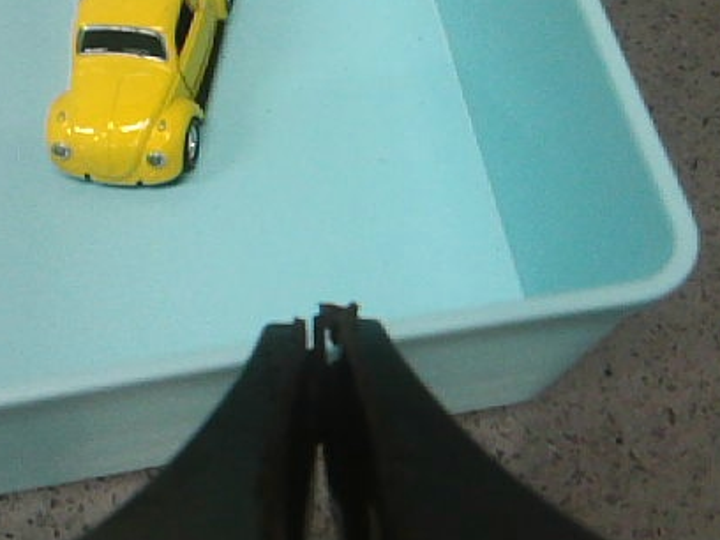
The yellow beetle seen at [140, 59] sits 270 mm from the camera.
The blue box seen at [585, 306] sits 160 mm from the camera.
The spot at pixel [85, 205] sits 286 mm from the camera.
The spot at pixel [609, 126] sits 186 mm from the camera.
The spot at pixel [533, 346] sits 182 mm from the camera.
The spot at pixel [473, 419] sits 258 mm from the camera.
